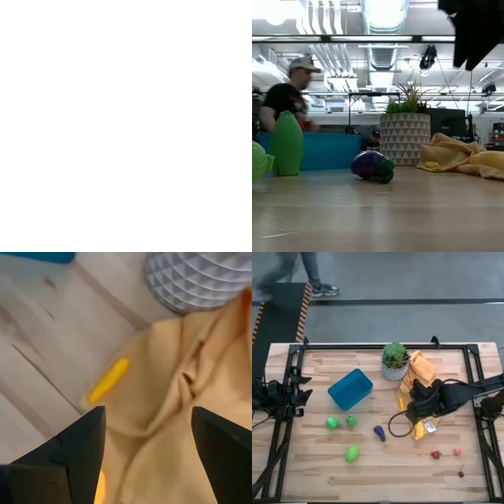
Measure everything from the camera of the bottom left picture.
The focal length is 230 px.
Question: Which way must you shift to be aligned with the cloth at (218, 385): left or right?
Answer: I'm going with right.

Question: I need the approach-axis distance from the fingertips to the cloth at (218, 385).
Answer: The cloth at (218, 385) is 0.141 m ahead.

